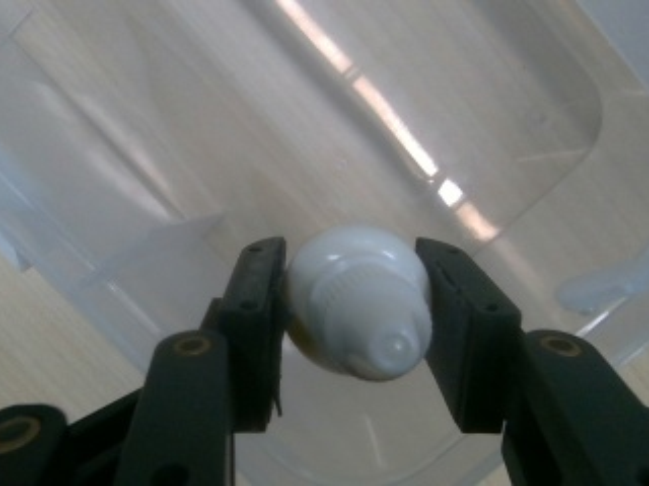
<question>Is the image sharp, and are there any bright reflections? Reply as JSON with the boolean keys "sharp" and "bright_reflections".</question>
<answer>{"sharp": false, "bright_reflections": true}</answer>
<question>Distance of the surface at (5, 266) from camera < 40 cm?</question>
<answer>Yes.</answer>
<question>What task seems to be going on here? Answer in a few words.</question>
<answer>Moving a small bottle over a clear container</answer>
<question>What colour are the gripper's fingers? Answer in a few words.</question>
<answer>Black or very dark grey</answer>
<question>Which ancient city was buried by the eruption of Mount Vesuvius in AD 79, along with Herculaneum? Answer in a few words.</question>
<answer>Pompeii</answer>
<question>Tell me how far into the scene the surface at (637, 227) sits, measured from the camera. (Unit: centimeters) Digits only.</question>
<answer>21.5</answer>
